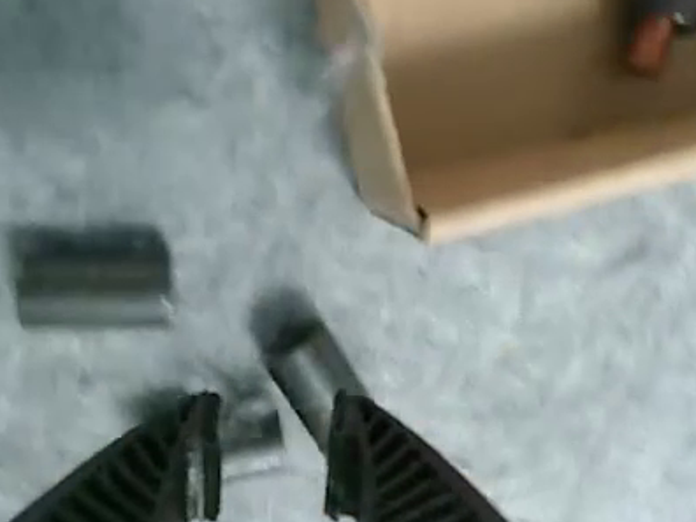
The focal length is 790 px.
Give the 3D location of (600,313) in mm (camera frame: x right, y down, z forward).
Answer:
(66, 14, 214)

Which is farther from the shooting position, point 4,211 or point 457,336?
point 457,336

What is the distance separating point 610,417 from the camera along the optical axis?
219 millimetres

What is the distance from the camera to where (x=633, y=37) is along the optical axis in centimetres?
19.3

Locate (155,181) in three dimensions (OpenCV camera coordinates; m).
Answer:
(-0.046, -0.019, 0.186)

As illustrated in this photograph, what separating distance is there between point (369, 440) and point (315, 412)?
0.075 m

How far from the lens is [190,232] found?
189 millimetres

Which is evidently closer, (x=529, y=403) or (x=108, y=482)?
(x=108, y=482)

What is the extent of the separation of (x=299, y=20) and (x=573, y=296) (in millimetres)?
99

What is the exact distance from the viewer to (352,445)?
11.4 centimetres

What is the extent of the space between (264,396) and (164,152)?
6.6 centimetres

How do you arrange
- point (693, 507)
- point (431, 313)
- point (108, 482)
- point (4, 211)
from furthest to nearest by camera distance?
1. point (693, 507)
2. point (431, 313)
3. point (4, 211)
4. point (108, 482)

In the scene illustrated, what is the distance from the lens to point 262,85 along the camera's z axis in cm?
18.7

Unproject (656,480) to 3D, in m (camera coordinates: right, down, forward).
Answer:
(0.084, 0.060, 0.225)

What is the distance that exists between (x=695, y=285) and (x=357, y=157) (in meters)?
0.100

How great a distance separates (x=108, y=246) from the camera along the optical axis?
7.32 inches

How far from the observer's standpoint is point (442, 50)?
7.61 inches

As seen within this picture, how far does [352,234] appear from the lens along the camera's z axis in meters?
0.197

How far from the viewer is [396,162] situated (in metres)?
0.145

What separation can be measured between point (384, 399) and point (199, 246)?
0.062 m

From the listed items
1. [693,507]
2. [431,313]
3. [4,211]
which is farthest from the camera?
[693,507]

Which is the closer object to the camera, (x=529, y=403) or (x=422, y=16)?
(x=422, y=16)

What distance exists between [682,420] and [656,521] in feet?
0.096
